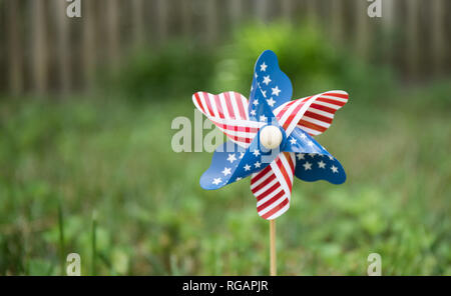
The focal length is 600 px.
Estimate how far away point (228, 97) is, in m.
0.51
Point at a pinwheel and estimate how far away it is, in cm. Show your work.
Position in the image: (271, 138)
Edge pixels: (267, 50), (275, 272)
Apparent size = √((275 - 267)² + (272 - 50)²) = 222 px
True size ≈ 18.5 cm
Depth = focal length × true size / apparent size = 600 × 18.5 / 222 = 50.0 cm
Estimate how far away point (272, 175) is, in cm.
49.9
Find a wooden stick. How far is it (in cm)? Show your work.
Position in the image: (273, 247)
Edge pixels: (272, 220), (273, 275)
Apparent size = √((273 - 272)² + (275 - 220)²) = 55 px
True size ≈ 4.6 cm
Depth = focal length × true size / apparent size = 600 × 4.6 / 55 = 50.2 cm
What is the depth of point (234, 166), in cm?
49.7
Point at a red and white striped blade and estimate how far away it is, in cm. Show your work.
Position in the image: (311, 112)
Edge pixels: (279, 122), (347, 100)
Apparent size = √((347 - 279)² + (122 - 100)²) = 71 px
True size ≈ 6.0 cm
Depth = focal length × true size / apparent size = 600 × 6.0 / 71 = 50.7 cm
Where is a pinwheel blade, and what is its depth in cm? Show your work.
Position in the image: (236, 163)
Edge pixels: (200, 179), (278, 150)
Apparent size = √((278 - 200)² + (179 - 150)²) = 83 px
True size ≈ 6.8 cm
Depth = focal length × true size / apparent size = 600 × 6.8 / 83 = 49.2 cm
